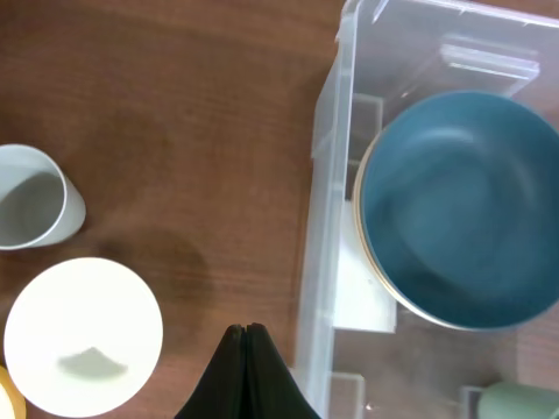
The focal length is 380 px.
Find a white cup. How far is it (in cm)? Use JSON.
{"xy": [20, 208], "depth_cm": 34.0}
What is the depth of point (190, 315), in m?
0.35
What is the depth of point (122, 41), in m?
0.39
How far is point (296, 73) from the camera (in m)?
0.40
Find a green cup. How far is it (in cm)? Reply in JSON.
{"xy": [511, 400], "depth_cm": 32.1}
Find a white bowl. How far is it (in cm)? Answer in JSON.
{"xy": [84, 327], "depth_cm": 33.7}
